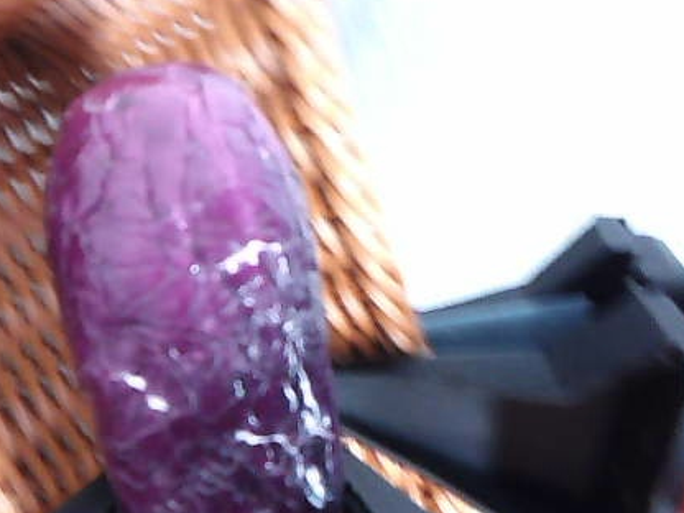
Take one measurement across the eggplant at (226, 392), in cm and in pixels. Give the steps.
True span ≈ 3.0 cm
Endpoints: (93, 413), (331, 376)
Span in pixels = √((331 - 93)² + (413 - 376)²) = 241 px
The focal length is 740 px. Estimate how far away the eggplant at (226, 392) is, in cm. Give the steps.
Depth = focal length · true span / span in pixels = 740 · 3.0 / 241 = 9.2 cm
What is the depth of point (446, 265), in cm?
36.2
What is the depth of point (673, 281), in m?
0.169
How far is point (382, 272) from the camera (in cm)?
18.0
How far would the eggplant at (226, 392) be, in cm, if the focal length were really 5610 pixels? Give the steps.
Depth = focal length · true span / span in pixels = 5610 · 3.0 / 241 = 69.8 cm
